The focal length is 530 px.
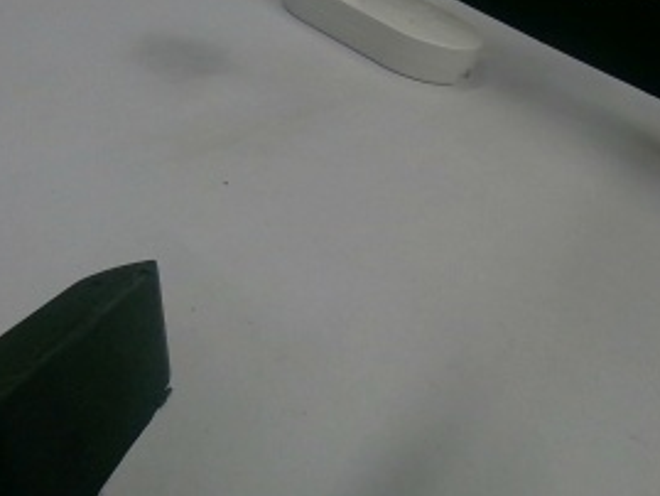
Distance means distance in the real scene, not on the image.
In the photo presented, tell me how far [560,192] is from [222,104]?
21.1cm

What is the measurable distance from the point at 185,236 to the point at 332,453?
10.6cm

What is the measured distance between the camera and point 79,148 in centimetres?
25.0

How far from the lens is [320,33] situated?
0.419 metres

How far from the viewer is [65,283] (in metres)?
0.193

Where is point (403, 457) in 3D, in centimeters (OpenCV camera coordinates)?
(2.4, 6.8, 17.0)

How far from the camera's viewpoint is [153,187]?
0.240 metres

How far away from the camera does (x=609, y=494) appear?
174 millimetres

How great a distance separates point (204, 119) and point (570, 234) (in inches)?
8.29

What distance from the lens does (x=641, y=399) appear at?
0.689 feet

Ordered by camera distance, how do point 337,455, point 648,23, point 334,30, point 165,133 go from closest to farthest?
point 337,455
point 165,133
point 334,30
point 648,23

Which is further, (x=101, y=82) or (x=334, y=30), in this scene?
(x=334, y=30)

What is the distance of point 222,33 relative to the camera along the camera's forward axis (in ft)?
1.238

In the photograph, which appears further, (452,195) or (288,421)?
(452,195)

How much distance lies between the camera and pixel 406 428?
0.584ft

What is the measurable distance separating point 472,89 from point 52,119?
0.291 meters

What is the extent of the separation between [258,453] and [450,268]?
0.124 metres

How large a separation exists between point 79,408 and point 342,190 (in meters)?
0.210

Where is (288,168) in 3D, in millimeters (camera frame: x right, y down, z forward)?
(-21, -41, 275)

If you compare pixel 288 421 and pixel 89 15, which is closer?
pixel 288 421

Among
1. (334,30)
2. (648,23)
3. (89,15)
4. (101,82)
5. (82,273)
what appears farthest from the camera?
(648,23)

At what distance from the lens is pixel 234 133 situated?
0.939 feet

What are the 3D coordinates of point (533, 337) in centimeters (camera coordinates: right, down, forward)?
(8.8, 3.9, 22.3)
